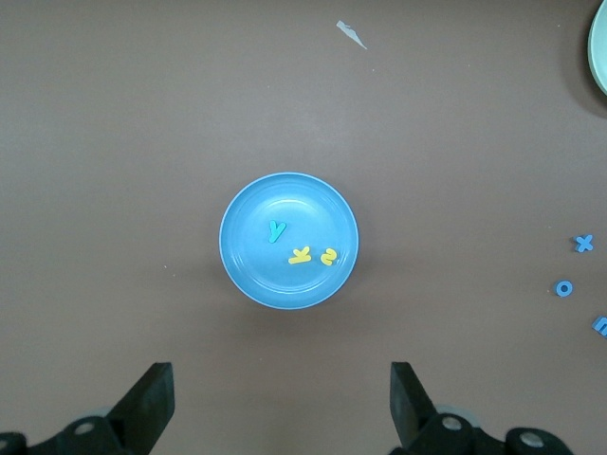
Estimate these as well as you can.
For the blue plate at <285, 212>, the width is 196 mm.
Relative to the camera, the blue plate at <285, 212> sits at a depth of 534 mm.
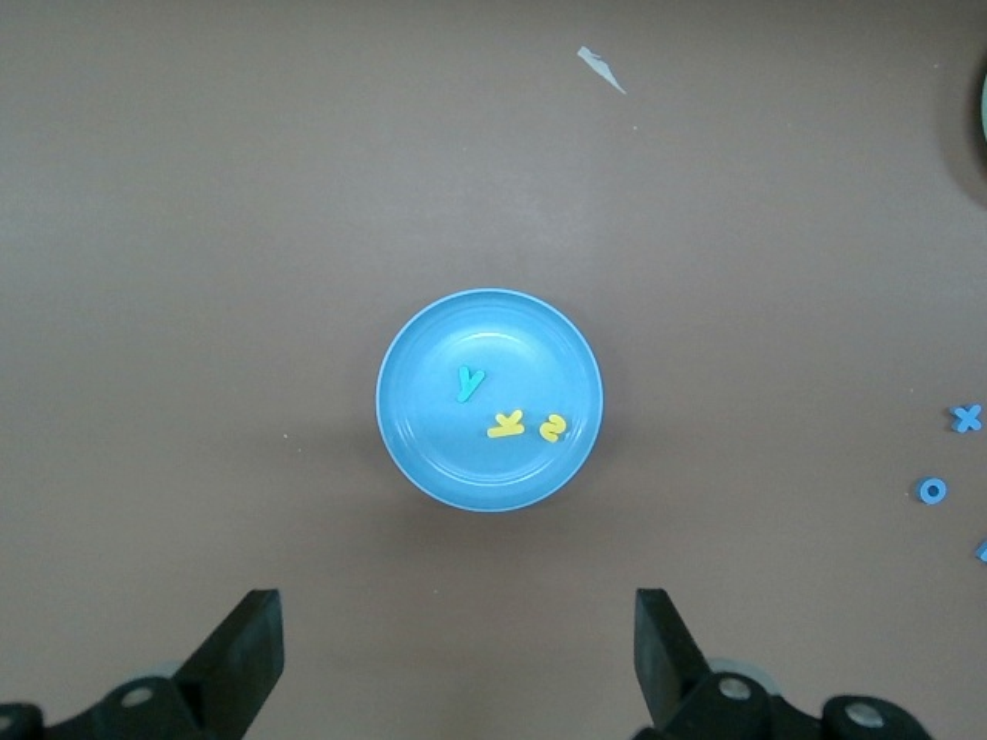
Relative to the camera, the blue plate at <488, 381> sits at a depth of 537 mm.
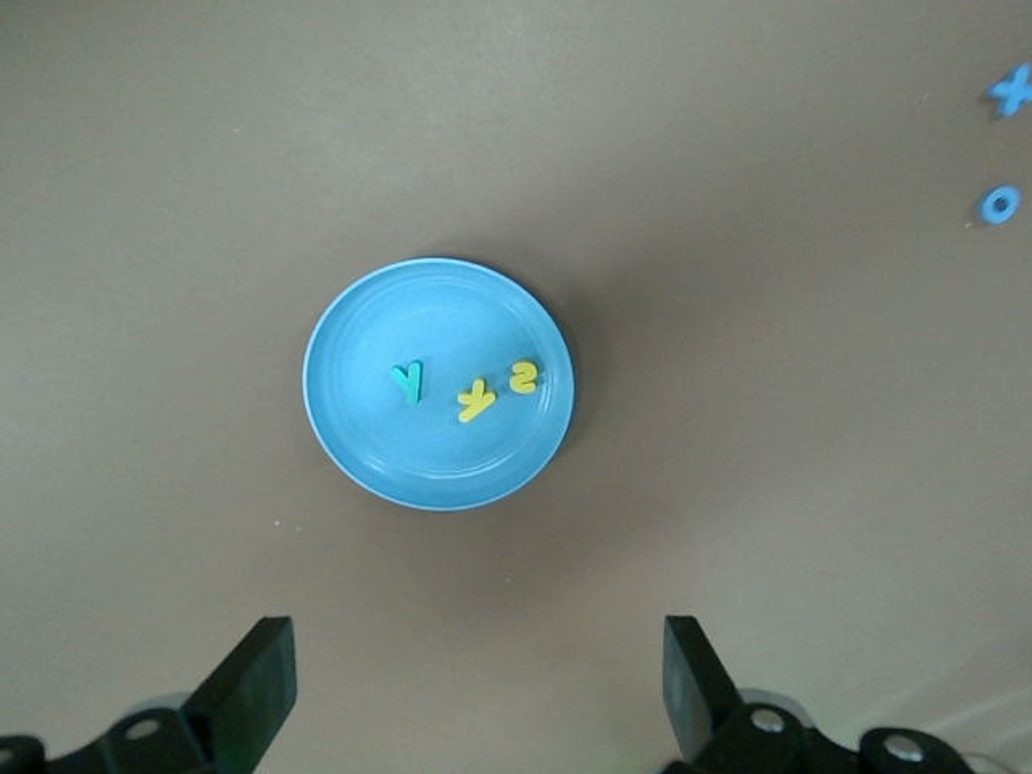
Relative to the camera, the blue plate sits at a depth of 457 mm.
